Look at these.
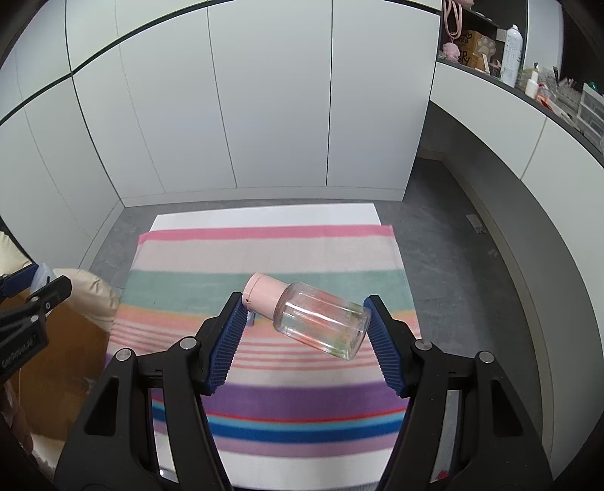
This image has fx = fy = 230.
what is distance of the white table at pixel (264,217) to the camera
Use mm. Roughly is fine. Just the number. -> 497
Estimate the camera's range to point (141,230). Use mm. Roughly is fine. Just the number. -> 1117
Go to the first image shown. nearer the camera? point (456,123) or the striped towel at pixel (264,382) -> striped towel at pixel (264,382)
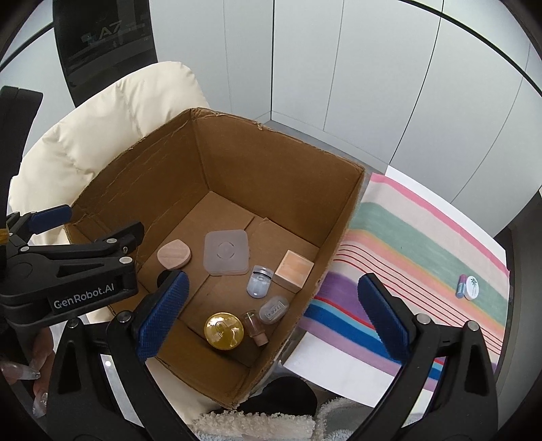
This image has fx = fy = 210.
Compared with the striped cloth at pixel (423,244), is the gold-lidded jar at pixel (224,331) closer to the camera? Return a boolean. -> true
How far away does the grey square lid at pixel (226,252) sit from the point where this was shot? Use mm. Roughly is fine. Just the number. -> 359
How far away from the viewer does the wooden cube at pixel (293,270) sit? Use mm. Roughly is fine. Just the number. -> 331
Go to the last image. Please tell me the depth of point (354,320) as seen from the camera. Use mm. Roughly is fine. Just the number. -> 287
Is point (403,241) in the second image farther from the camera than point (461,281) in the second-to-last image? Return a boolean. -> false
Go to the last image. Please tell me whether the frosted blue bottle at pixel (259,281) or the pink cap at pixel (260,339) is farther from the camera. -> frosted blue bottle
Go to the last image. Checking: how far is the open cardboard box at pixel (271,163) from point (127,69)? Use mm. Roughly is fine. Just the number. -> 762
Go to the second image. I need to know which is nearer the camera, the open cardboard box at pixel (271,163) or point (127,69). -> open cardboard box at pixel (271,163)
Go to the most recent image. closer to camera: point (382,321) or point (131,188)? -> point (382,321)
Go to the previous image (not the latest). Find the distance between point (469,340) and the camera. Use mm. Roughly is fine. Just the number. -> 699
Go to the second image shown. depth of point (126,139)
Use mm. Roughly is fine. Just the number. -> 345
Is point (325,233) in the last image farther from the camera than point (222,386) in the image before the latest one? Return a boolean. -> true
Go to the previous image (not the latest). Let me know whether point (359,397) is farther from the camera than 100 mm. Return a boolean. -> true
